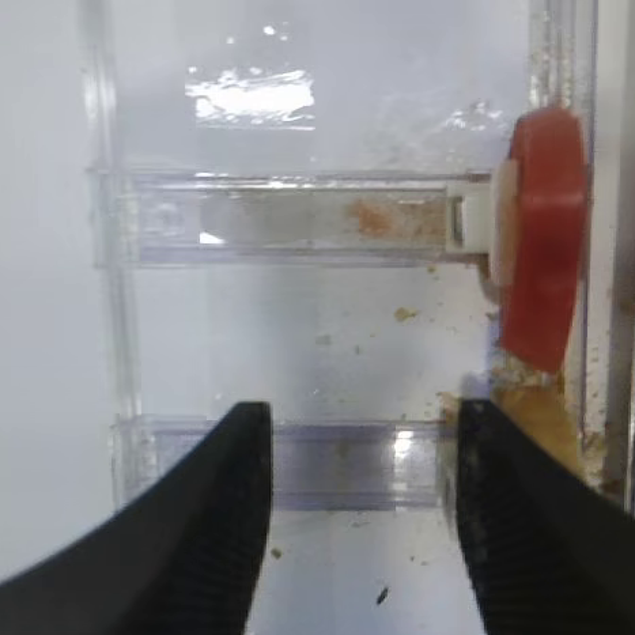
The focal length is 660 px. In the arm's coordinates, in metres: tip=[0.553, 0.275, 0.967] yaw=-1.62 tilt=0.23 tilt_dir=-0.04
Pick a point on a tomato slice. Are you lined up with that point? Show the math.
Tomato slice: at (551, 214)
Where the gripper would land: (360, 313)
Gap right in the picture ≈ 0.051 m
Gap up in the picture ≈ 0.041 m
Picture right, in the arm's axes = (cos(yaw), sin(yaw)) = (cos(-1.62), sin(-1.62)) = (-0.049, -0.999)
Picture up, in the arm's axes = (-sin(yaw), cos(yaw)) = (0.999, -0.049)
Move = gap right × picture right + gap up × picture up = 0.051 × (-0.049, -0.999) + 0.041 × (0.999, -0.049) = (0.038, -0.053) m
New position = tip + move = (0.553, 0.275) + (0.038, -0.053) = (0.591, 0.222) m
Length of the move = √(0.038² + (-0.053)²) = 0.065 m
Lined up (within 0.02 m)? 0.065 ≥ 0.02, so no
